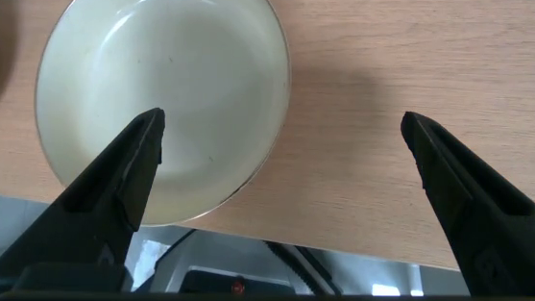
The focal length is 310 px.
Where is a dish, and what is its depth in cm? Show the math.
Position in the image: (163, 99)
Edge pixels: (54, 29), (275, 138)
Apparent span = √((275 − 54)² + (138 − 29)²) = 246 px
True span ≈ 14.0 cm
Distance from the camera = focal length × true span ÷ apparent span = 310 × 14.0 ÷ 246 = 17.6 cm
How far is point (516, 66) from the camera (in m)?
0.150
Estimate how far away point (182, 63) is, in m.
0.184
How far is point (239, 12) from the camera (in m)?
0.184
